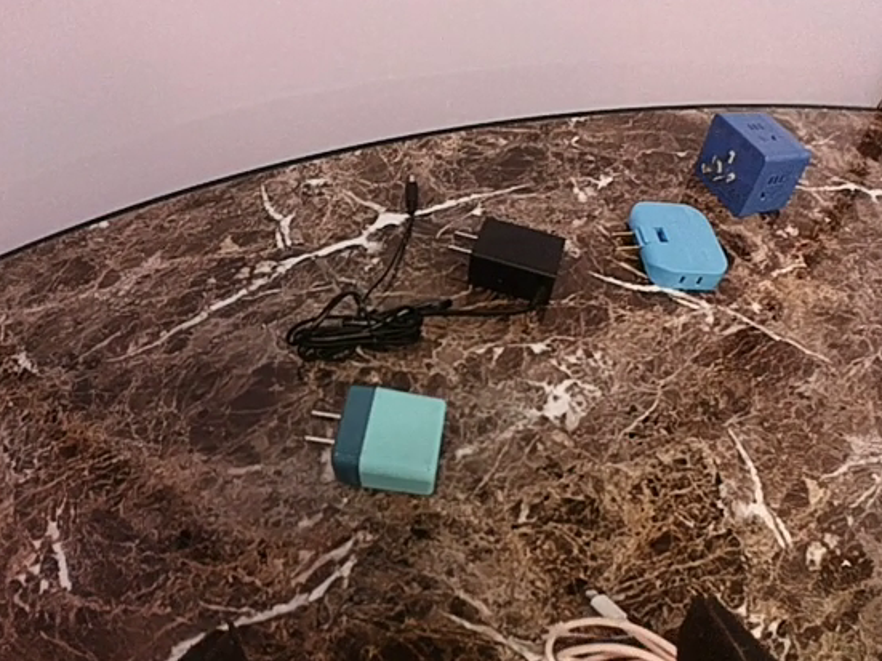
1. Looking at the picture, would you say the black adapter at (514, 260) is left or right of the dark blue cube adapter at (753, 160)?
left
2. The teal two-prong plug at (389, 439) is the destination. Which way should the dark blue cube adapter at (753, 160) be pushed: left or right?
left
3. To get the black adapter at (514, 260) over to the light blue plug at (677, 244), would it have to go right or left in the image?
right
4. Based on the image, is the black adapter at (514, 260) less than 30mm across? Answer yes or no.
no
5. The direction from the black adapter at (514, 260) to the dark blue cube adapter at (753, 160) in the image: down or up?
up
6. As the frame is displayed, does the light blue plug at (677, 244) sit down or up from the teal two-prong plug at (389, 439)?
up
